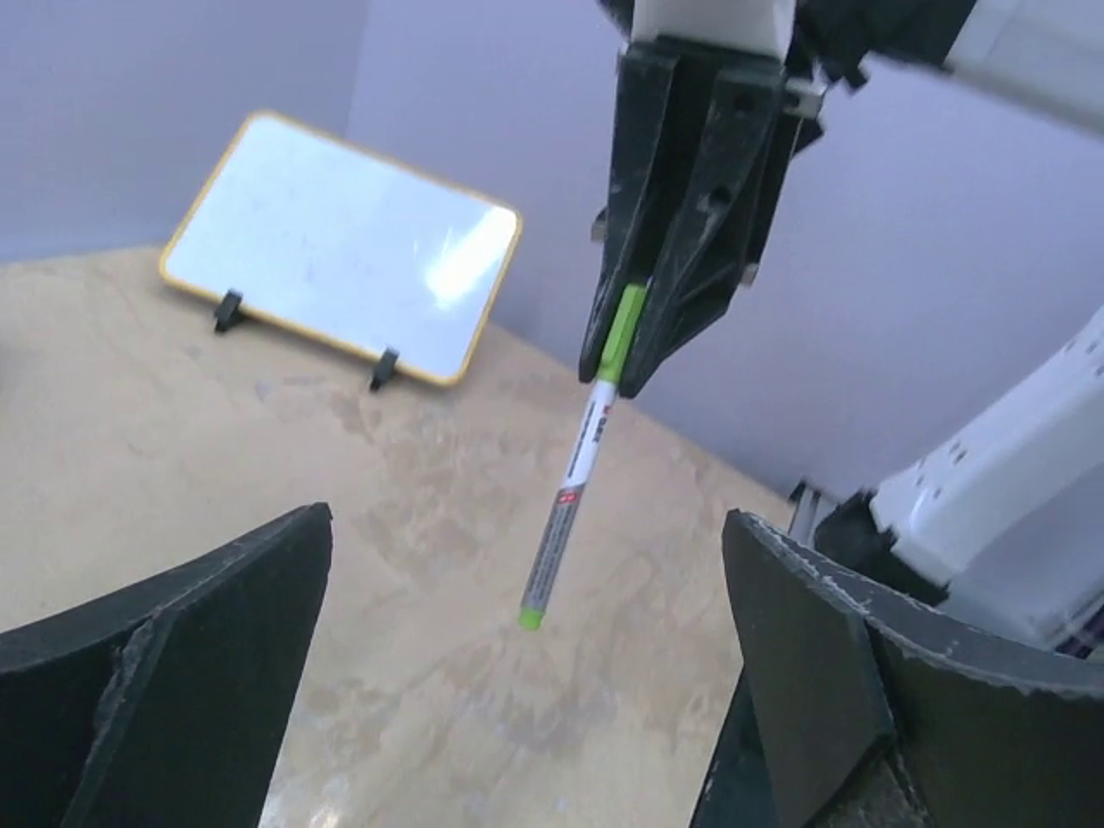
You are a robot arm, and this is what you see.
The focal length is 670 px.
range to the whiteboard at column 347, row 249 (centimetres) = 66
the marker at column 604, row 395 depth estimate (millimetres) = 262
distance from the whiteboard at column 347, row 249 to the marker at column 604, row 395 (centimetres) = 49
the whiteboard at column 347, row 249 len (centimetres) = 30
